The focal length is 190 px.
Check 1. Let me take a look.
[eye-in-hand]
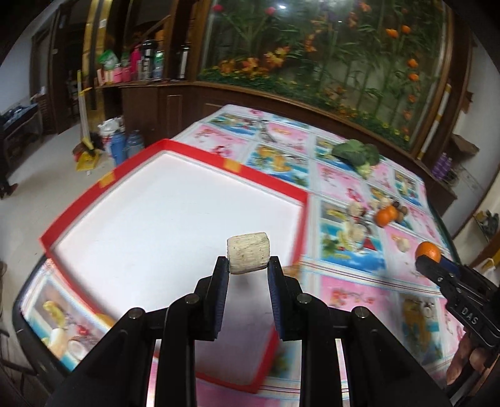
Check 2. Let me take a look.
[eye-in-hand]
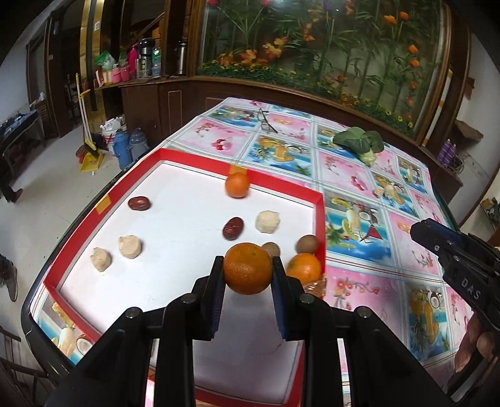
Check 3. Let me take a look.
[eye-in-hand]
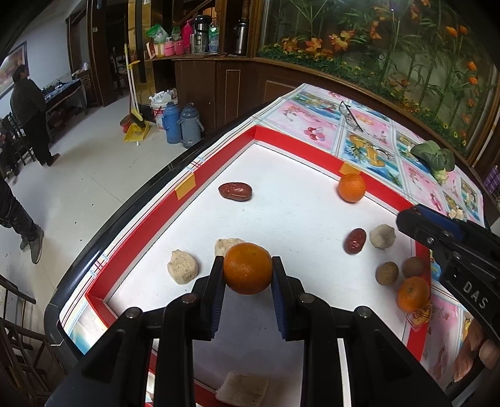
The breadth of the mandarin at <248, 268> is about 2.6 centimeters.
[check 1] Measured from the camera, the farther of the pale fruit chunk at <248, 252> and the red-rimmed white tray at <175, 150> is the red-rimmed white tray.
